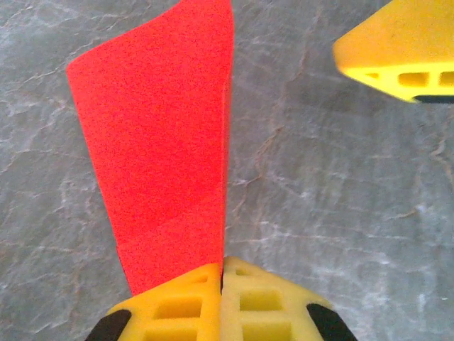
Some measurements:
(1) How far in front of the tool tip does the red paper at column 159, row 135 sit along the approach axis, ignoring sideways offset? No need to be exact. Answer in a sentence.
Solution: The approach-axis offset between the TCP and the red paper at column 159, row 135 is 0.07 m.
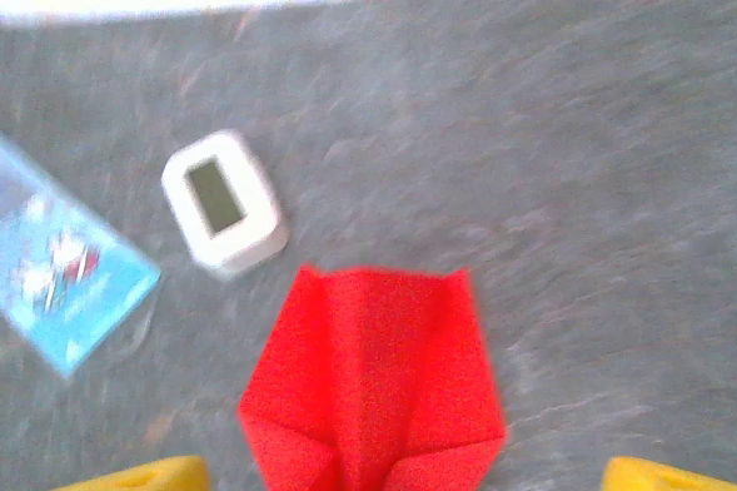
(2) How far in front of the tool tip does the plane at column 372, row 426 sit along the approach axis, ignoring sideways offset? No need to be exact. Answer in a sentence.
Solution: The approach-axis offset between the TCP and the plane at column 372, row 426 is 0.12 m.
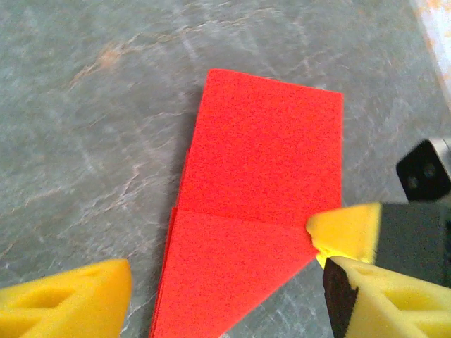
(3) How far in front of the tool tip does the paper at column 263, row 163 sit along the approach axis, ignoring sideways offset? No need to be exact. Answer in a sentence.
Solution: The approach-axis offset between the TCP and the paper at column 263, row 163 is 0.09 m.
